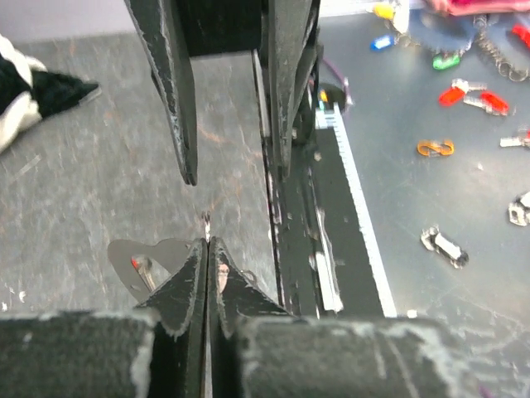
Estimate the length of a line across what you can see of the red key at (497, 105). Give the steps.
True size ~ 4.9 cm
Opposite edges: (482, 92), (507, 113)
Size in pixels = sqrt((507 - 482)**2 + (113 - 92)**2) = 33 px
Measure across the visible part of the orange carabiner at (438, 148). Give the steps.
True size ~ 5.3 cm
Opposite edges: (416, 148), (454, 148)
Size in pixels = 454 - 416 = 38 px
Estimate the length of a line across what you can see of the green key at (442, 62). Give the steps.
True size ~ 4.8 cm
Opposite edges: (432, 63), (459, 61)
Size in pixels = sqrt((459 - 432)**2 + (63 - 61)**2) = 27 px
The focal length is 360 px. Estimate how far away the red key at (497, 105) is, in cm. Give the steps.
Distance = focal length * true size / size in pixels = 360 * 4.9 / 33 = 53.5 cm
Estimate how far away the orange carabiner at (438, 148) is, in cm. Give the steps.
Distance = focal length * true size / size in pixels = 360 * 5.3 / 38 = 50.2 cm
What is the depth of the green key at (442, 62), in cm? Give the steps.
Distance = focal length * true size / size in pixels = 360 * 4.8 / 27 = 64.0 cm
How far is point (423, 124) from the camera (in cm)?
55.7
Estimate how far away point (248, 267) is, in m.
0.456
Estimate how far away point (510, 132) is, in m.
0.533
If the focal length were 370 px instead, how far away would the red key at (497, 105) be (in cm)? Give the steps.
Distance = focal length * true size / size in pixels = 370 * 4.9 / 33 = 54.9 cm
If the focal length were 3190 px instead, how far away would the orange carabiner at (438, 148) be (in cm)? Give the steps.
Distance = focal length * true size / size in pixels = 3190 * 5.3 / 38 = 444.9 cm
